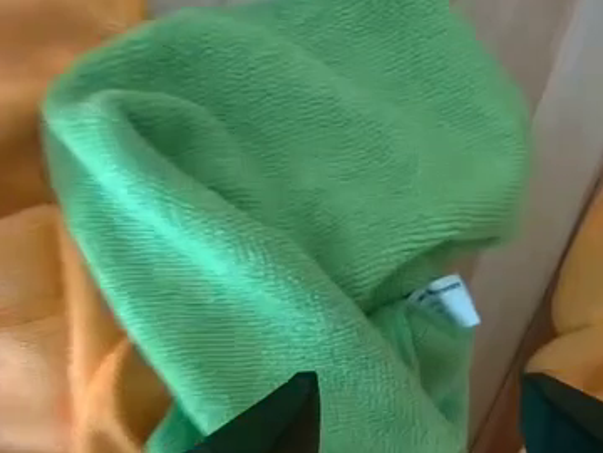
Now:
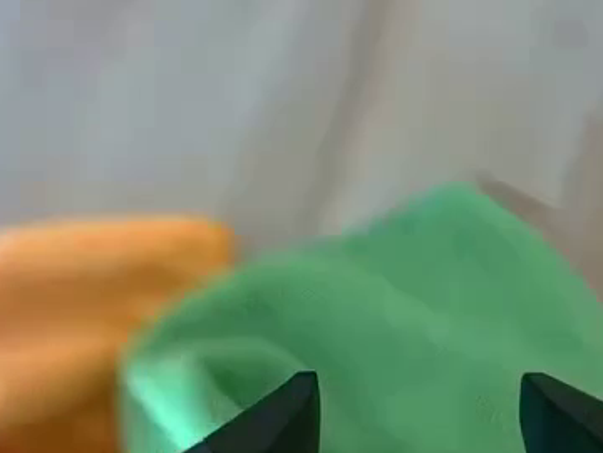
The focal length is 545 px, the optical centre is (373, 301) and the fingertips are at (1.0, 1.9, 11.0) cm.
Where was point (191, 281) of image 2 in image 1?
[105, 25]
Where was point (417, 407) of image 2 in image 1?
[331, 175]
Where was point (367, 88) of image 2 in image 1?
out of view
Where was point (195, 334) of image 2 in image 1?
[114, 85]
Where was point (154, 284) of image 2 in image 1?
[66, 25]
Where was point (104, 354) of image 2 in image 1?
[25, 95]
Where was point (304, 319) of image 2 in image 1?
[222, 79]
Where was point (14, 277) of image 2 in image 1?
out of view
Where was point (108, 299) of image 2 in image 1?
[20, 37]
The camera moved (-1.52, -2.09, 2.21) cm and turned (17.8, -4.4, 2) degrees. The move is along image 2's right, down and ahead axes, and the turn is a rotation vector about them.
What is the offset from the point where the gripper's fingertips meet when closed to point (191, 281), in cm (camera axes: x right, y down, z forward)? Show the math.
Match in image 1: (105, 25)
Lens distortion: small
Corrected for the turn = (105, 25) rotated by (-17.8, 4.4, -2) degrees = (172, 227)
Shift in y = 227 - 281 = -54 px
Pixels from centre = 227 - 301 = -74 px
Depth = (focal length * move down - pixels from centre * move ahead) / shift = (545 * (-2.09) - (-74) * 2.21) / (-54) = (-1139.05 - (-163.54)) / (-54) = -975.51 / (-54) = 18.1 cm
Right of the camera = (x - centre x) * depth / focal length = (191 - 373) * 18.1 / 545 = -6.0 cm
Down from the camera = (y - centre y) * depth / focal length = (281 - 301) * 18.1 / 545 = -0.7 cm
From the fingertips = (right, down, depth) - fingertips = (-6.0, -0.7, 18.1) - (1.0, 1.9, 11.0) = (-7.0, -2.6, 7.1) cm
Would closing now pinch that exact spot? no
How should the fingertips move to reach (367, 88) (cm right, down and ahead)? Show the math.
Match in image 1: out of view, so can't triangulate
Depth by eye ~ 21.6 cm
Right of the camera = (x - centre x) * depth / focal length = (367 - 373) * 21.6 / 545 = -0.2 cm
Down from the camera = (y - centre y) * depth / focal length = (88 - 301) * 21.6 / 545 = -8.4 cm
From the fingertips = (right, down, depth) - fingertips = (-0.2, -8.4, 21.6) - (1.0, 1.9, 11.0) = (-1.2, -10.3, 10.6) cm
Would closing now pinch that exact spot? no
